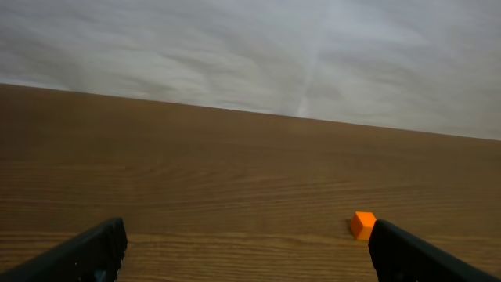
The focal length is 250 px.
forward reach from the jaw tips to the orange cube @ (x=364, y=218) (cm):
19.2
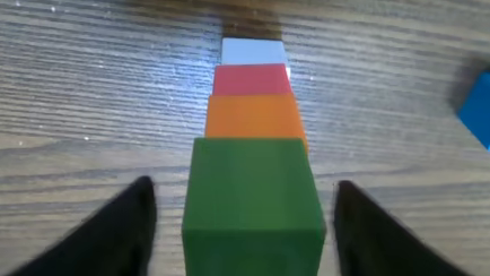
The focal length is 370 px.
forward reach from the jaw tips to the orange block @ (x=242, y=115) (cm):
1.5
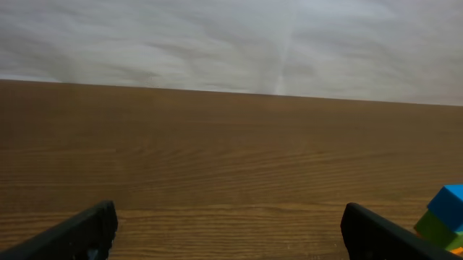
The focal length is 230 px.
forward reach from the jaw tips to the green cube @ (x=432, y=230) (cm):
8.9
